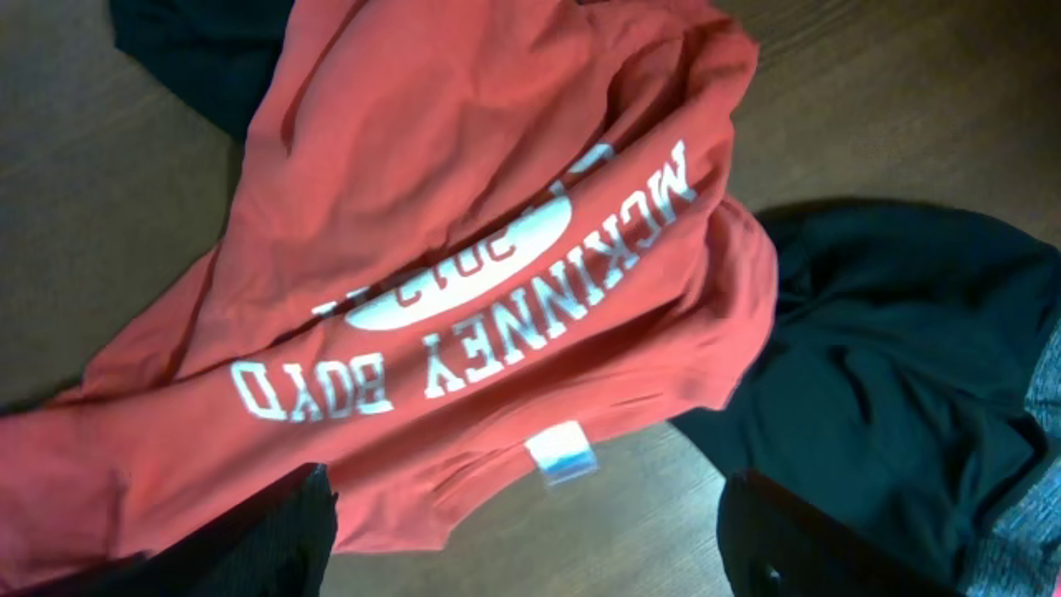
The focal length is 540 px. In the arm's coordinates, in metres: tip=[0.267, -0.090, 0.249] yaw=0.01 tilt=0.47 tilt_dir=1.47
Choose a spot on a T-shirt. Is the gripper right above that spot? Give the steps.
T-shirt: at (488, 274)
Going straight down, the gripper lands at: (506, 368)
Gap right in the image ~ -0.011 m
Gap up in the image ~ 0.058 m
Image right, in the arm's axes = (cos(yaw), sin(yaw)) = (cos(0.01), sin(0.01)) = (1.000, 0.010)
Image up, in the arm's axes = (-sin(yaw), cos(yaw)) = (-0.010, 1.000)
Move = gap right * image right + gap up * image up = -0.011 * (1.000, 0.010) + 0.058 * (-0.010, 1.000) = (-0.012, 0.058) m
Target = tip + move = (0.267, -0.090) + (-0.012, 0.058) = (0.255, -0.032) m
Length of the move = sqrt((-0.012)**2 + 0.058**2) = 0.059 m
Lined up (within 0.02 m)? 0.059 >= 0.02, so no
